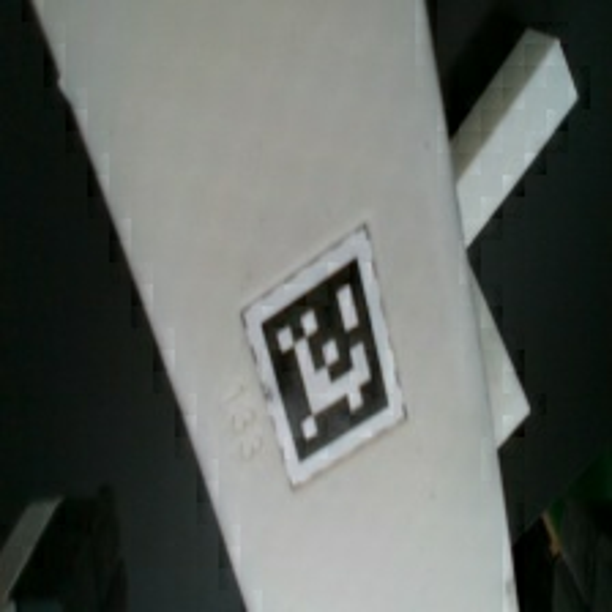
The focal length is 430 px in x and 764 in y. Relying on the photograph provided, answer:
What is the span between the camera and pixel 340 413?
0.086 meters

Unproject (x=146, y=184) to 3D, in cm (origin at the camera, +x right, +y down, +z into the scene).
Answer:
(-2.8, -1.1, 7.3)

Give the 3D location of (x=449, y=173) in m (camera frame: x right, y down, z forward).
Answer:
(0.025, -0.013, 0.076)

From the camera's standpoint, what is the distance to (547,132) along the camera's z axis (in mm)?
212

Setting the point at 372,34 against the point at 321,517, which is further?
the point at 321,517

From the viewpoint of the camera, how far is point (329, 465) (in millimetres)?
89

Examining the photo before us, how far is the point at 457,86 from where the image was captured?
234 mm

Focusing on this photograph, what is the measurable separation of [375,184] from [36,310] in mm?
239

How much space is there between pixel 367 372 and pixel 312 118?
30 millimetres

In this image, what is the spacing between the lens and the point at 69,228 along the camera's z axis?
23.7 centimetres

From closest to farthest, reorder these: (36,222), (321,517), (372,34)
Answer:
1. (372,34)
2. (321,517)
3. (36,222)

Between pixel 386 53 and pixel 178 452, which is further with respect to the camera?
pixel 178 452

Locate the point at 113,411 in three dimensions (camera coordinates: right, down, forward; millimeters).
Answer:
(-120, 38, 263)

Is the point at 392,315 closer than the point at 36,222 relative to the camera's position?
Yes

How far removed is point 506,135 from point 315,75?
17.2 cm

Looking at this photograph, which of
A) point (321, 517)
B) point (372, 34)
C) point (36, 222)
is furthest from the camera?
point (36, 222)

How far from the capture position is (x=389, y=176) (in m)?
0.075

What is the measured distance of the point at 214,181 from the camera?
0.074m

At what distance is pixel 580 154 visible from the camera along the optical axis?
248 mm

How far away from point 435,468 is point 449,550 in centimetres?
1.3

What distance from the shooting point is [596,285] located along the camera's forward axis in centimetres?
26.7
